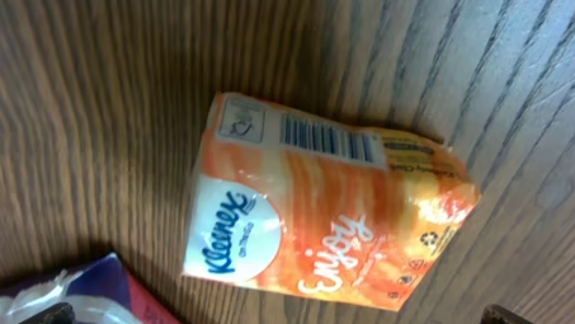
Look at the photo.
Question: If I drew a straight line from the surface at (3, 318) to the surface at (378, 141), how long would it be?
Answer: 15.2 centimeters

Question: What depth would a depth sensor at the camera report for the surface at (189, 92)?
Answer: 11.9 centimeters

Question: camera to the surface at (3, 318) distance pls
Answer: 14.9 centimeters

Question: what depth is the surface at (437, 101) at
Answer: 12.1 centimeters

